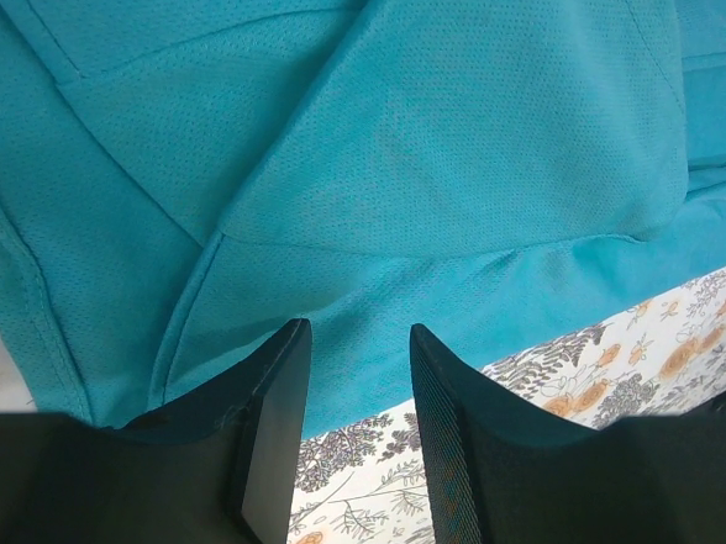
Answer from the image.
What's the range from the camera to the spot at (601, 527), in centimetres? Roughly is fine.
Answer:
It's 4 centimetres away.
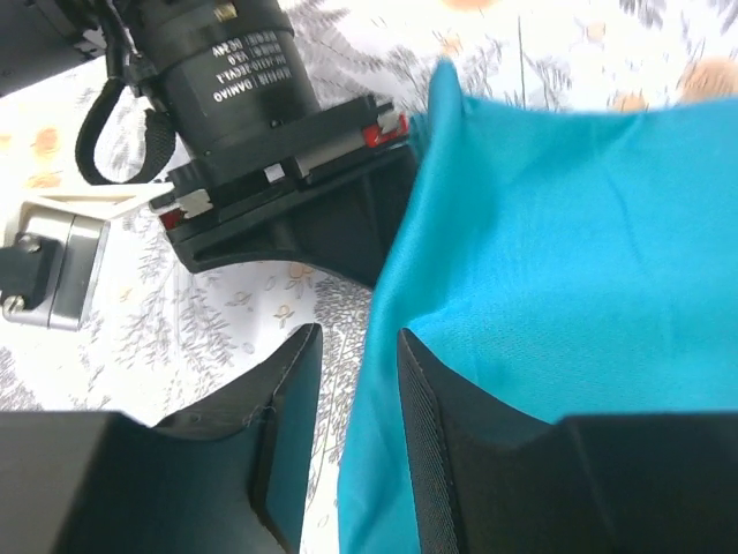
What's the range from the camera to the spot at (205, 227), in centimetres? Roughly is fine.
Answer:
It's 15 centimetres away.
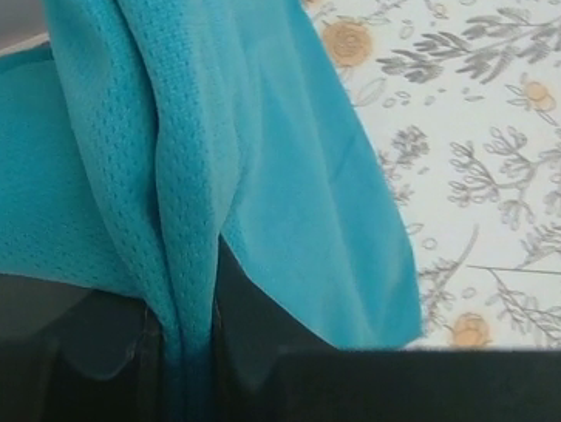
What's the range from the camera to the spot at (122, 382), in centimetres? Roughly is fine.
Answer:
It's 6 centimetres away.
